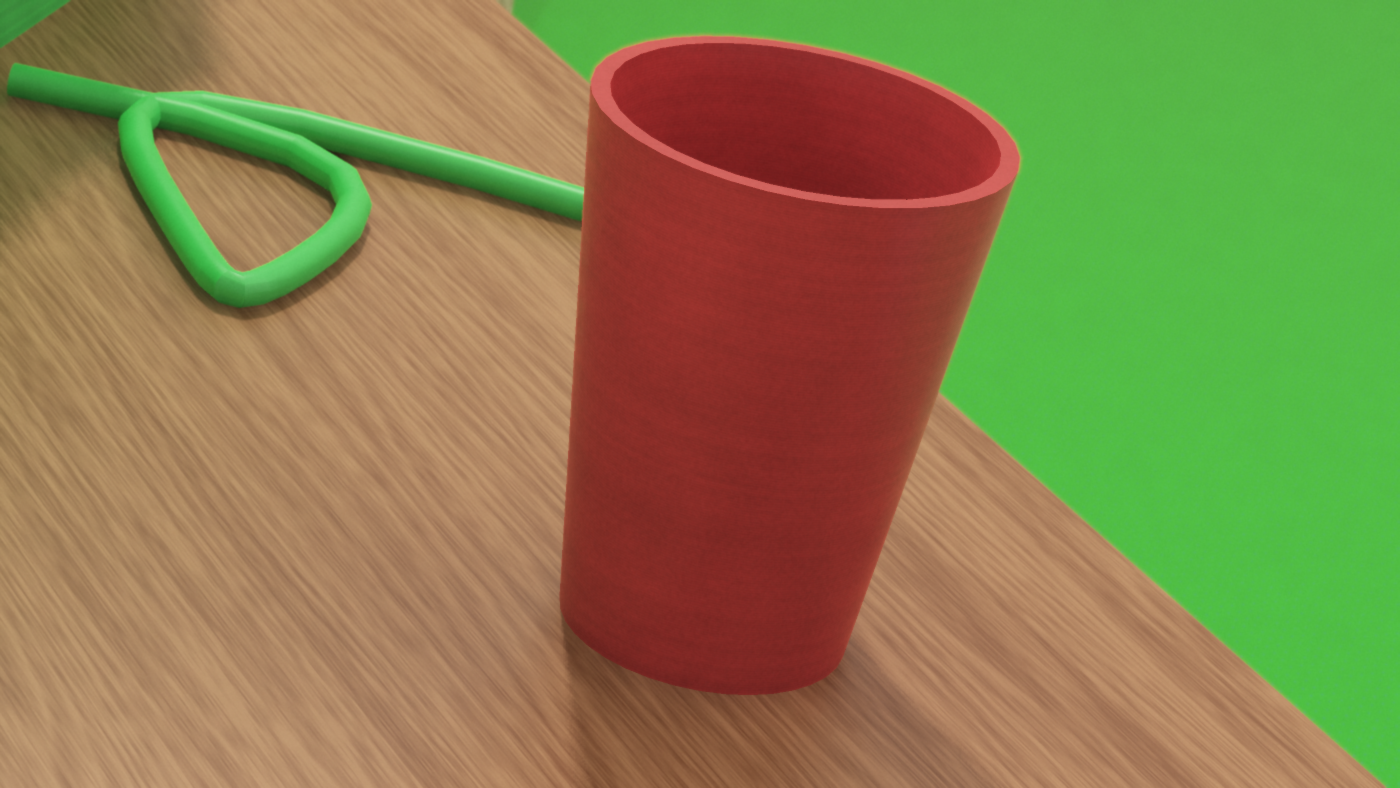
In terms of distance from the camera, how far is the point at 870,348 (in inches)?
24.44

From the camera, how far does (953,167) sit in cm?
65.3

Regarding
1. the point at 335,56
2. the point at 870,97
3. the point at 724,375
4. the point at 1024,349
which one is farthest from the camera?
the point at 1024,349

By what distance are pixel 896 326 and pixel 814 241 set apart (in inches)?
0.85

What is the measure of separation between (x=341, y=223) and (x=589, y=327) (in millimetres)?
147

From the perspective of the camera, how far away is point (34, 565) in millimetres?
647

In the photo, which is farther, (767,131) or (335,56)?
(335,56)

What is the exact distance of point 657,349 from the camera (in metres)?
0.624

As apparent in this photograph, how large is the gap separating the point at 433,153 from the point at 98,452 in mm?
149

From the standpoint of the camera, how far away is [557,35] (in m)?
3.188

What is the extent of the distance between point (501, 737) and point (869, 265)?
9.0 cm

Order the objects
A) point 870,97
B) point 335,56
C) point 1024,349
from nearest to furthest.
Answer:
point 870,97 → point 335,56 → point 1024,349

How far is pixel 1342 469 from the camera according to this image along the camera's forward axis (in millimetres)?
2715

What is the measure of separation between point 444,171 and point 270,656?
20.0 centimetres

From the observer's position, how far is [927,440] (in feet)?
2.459

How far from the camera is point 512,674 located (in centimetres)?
64.3

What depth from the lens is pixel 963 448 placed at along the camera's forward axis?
749 millimetres

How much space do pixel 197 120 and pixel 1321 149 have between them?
2530mm

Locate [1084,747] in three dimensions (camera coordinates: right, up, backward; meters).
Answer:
(0.060, -0.055, -0.655)

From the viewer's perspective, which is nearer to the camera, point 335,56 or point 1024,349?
point 335,56

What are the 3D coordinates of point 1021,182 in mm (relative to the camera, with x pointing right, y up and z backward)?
(237, 156, -3083)

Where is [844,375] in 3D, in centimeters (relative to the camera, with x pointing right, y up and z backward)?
(2.1, 0.3, -62.2)

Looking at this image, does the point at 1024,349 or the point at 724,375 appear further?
the point at 1024,349
